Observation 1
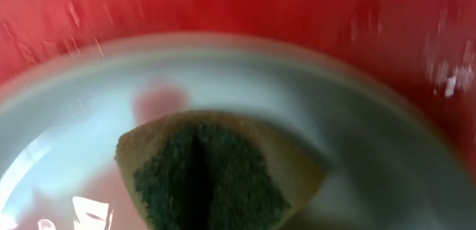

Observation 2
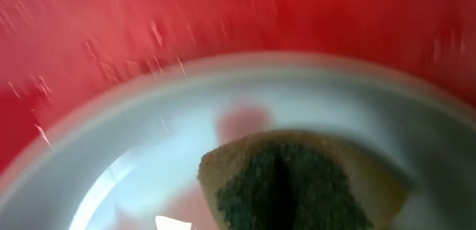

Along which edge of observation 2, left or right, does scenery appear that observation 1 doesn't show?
left
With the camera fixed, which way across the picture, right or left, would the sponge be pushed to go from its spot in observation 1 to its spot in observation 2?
right
